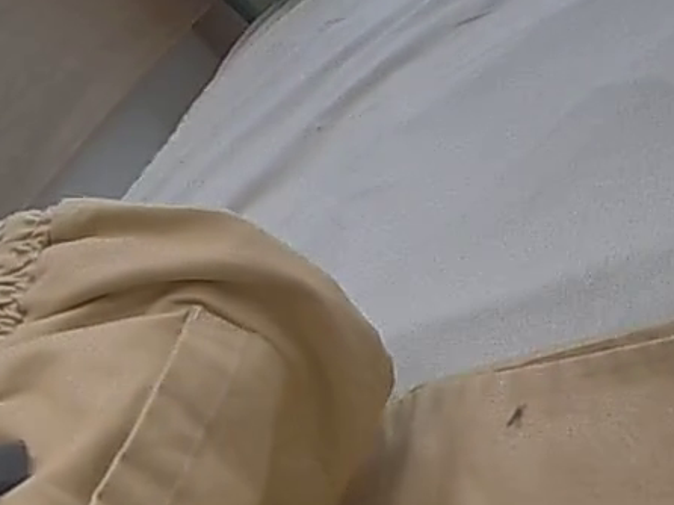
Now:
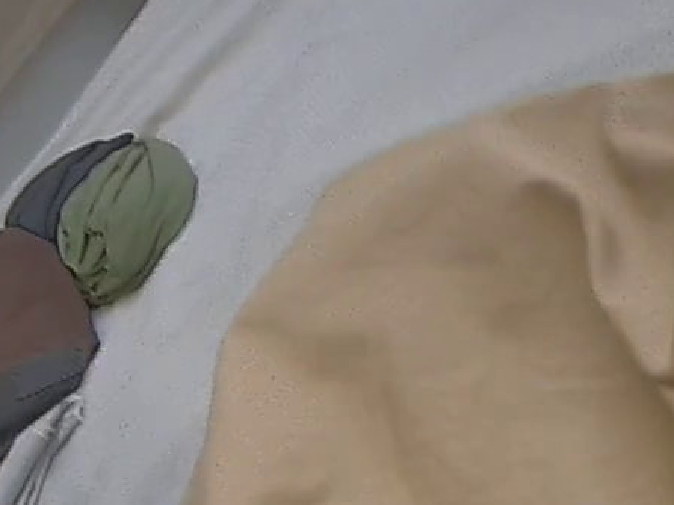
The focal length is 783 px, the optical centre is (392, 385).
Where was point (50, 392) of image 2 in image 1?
moved
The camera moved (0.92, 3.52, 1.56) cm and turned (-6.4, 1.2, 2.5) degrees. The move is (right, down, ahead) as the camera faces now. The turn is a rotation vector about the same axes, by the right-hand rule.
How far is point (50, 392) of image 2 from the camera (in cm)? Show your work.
Match in image 1: it moved, so can't triangulate
Estimated depth ≈ 22.4 cm
